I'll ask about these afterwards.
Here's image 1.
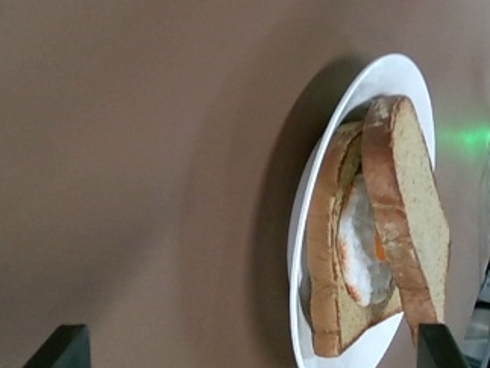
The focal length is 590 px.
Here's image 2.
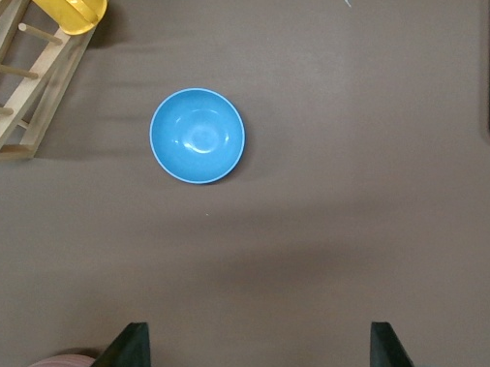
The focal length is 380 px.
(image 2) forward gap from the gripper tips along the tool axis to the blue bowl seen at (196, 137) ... 41.8 centimetres
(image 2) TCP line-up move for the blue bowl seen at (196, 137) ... 12.6 centimetres to the left / 10.6 centimetres up
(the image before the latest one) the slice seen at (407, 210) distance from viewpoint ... 33.4 centimetres
